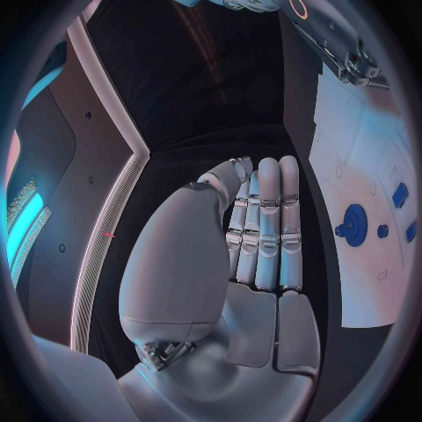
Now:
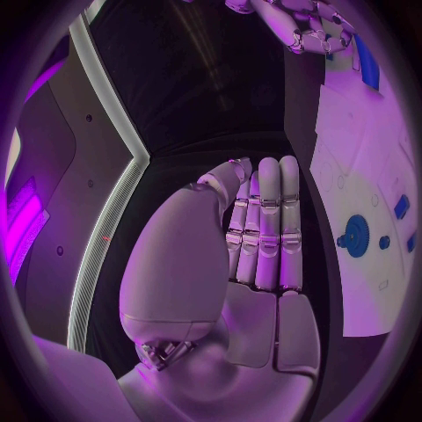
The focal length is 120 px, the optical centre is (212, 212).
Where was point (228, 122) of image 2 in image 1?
[227, 116]
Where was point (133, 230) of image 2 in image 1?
[134, 226]
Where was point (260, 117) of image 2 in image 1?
[260, 110]
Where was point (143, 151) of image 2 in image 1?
[143, 147]
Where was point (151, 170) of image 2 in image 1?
[151, 165]
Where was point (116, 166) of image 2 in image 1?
[116, 162]
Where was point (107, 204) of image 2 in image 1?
[108, 200]
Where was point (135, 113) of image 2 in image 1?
[135, 109]
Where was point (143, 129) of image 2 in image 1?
[143, 125]
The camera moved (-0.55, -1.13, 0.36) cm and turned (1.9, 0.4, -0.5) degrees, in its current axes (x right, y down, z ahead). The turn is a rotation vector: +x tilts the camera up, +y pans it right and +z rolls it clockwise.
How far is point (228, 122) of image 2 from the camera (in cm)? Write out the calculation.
Match in image 1: (227, 116)
Lens distortion: too large to triangulate
Depth by eye ≈ 118.6 cm
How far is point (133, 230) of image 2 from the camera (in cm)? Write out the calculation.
Match in image 1: (134, 226)
Lens distortion: too large to triangulate
Depth by eye ≈ 133.7 cm
